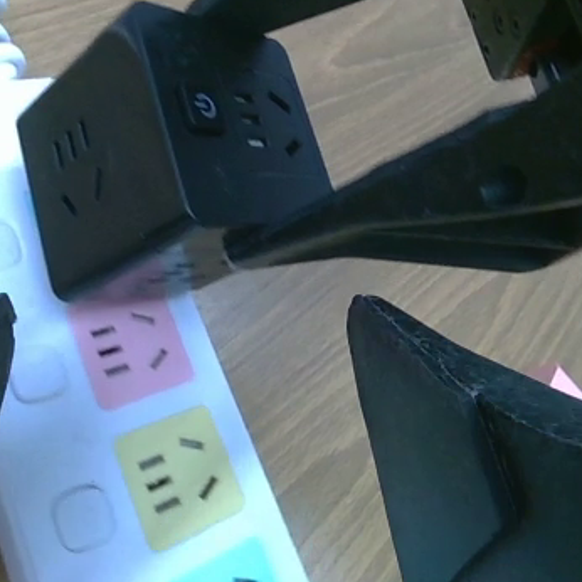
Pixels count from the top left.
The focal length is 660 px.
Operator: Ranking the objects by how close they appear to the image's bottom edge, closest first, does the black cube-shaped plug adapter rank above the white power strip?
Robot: no
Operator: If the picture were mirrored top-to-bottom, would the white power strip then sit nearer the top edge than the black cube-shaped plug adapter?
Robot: yes
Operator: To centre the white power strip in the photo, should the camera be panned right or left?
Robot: left
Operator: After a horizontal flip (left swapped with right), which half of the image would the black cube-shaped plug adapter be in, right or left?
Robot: right
